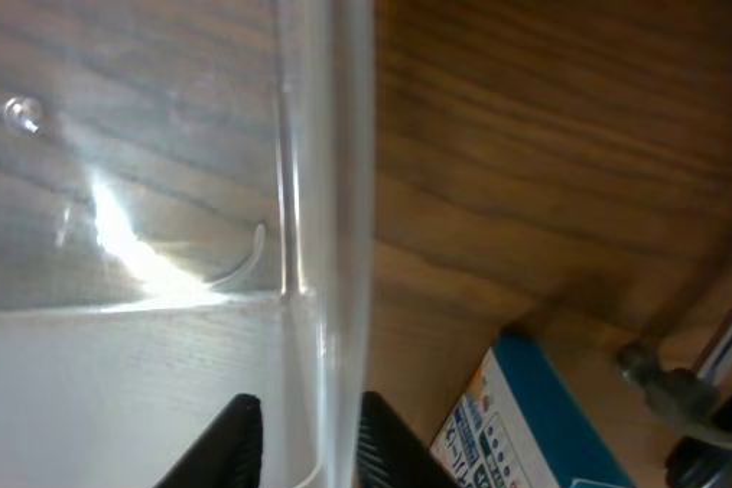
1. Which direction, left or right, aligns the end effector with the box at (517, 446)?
Confirmed: right.
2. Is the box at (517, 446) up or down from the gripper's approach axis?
Shift down.
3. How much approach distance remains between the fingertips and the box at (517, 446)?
Around 0.052 m forward.
